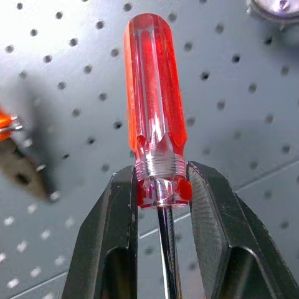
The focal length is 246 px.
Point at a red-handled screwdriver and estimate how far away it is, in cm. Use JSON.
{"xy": [155, 92], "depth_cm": 10.4}
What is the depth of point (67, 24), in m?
0.200
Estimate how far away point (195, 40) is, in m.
0.191
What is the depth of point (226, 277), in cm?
6.3
